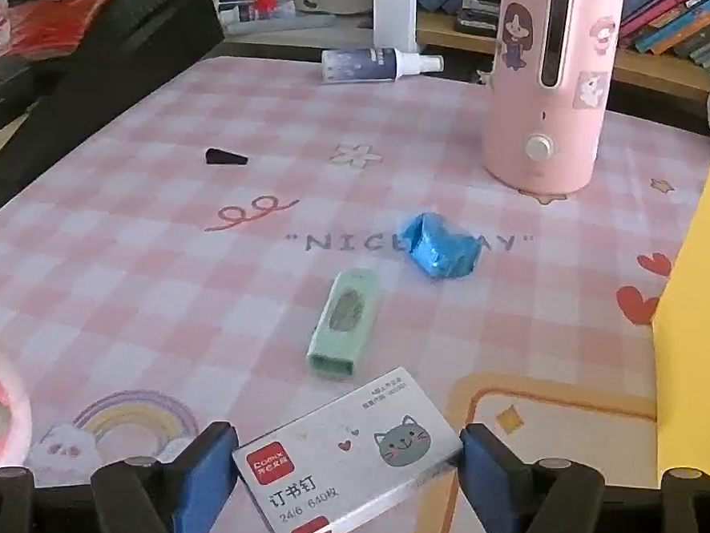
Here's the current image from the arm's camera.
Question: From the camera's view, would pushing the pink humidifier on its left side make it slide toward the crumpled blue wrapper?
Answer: No

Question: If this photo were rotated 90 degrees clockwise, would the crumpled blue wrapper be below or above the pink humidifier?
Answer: Above

